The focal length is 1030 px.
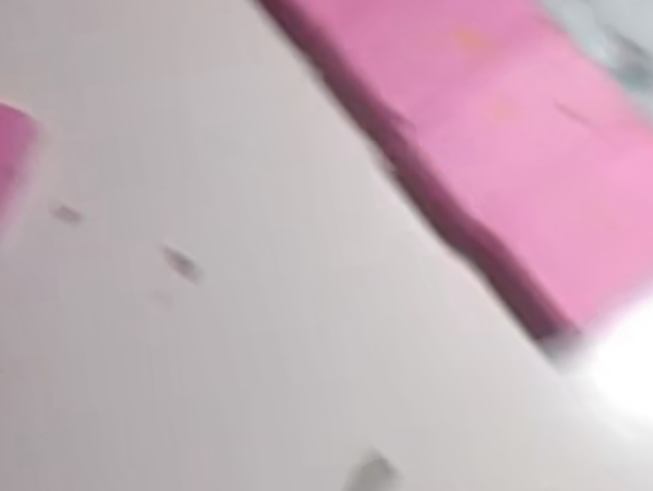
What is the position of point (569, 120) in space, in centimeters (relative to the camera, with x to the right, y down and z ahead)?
(8.3, -4.3, 35.7)

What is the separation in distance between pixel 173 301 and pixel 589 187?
0.145 meters

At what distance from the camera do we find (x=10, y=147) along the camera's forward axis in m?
0.347

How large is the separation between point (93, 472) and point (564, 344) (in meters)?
0.159

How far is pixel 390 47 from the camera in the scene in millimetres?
357

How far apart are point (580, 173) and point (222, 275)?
12.5cm

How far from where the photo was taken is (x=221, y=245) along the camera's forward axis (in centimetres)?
35.5

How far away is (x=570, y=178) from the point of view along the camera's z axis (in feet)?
1.152

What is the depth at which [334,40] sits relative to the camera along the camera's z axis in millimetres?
359

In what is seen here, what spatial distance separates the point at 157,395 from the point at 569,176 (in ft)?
0.510

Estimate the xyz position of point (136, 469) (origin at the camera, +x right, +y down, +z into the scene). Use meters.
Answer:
(-0.062, 0.072, 0.337)

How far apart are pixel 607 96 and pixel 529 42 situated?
1.29 inches

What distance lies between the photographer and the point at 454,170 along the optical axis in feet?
1.145

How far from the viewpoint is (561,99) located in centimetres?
35.9

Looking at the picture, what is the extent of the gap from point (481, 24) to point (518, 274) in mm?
90

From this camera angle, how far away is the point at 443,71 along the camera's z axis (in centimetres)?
35.8

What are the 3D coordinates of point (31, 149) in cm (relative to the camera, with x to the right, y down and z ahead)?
(-10.3, -3.3, 35.0)

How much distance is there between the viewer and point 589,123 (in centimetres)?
35.8
